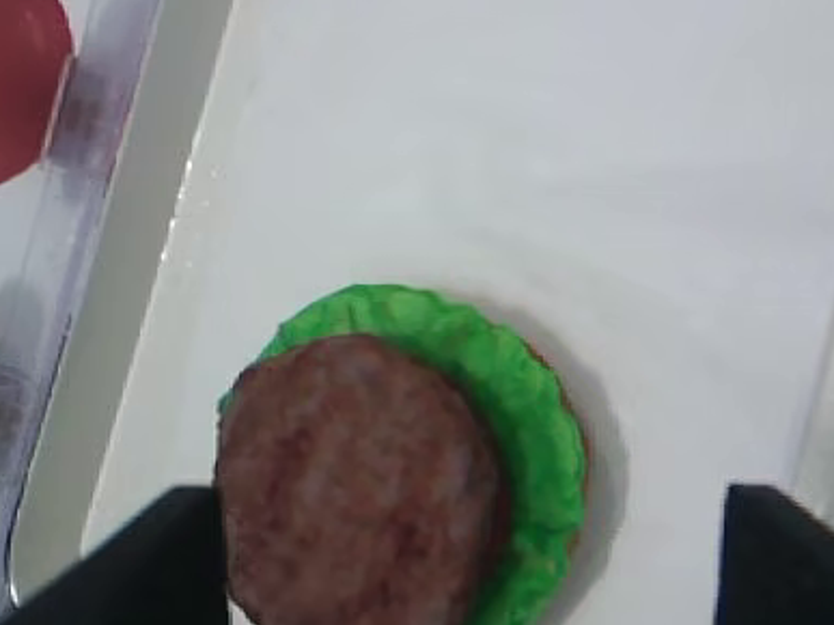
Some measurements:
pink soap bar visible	no
pixel of the patty	(358,498)
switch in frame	no
